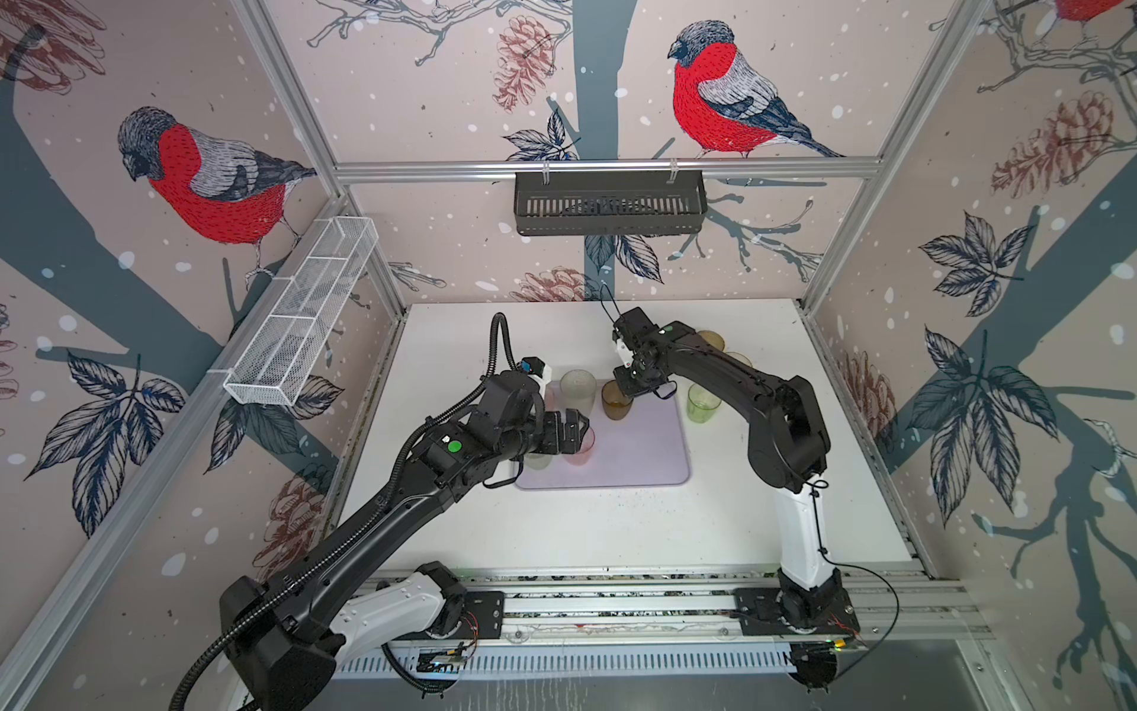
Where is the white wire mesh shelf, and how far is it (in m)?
(272, 367), 0.710 m
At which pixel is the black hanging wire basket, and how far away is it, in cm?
(544, 206), 94.7 cm
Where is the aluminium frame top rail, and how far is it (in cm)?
(341, 165), 93.7 cm
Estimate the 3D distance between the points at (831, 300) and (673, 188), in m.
0.578
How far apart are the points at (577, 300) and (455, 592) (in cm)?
80.6
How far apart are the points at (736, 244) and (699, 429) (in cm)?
50.4
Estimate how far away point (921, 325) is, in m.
0.830
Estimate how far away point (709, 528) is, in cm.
84.2
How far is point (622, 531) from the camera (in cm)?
84.5
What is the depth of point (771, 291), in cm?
123.7
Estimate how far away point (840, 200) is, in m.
1.025
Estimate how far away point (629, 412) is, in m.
0.979
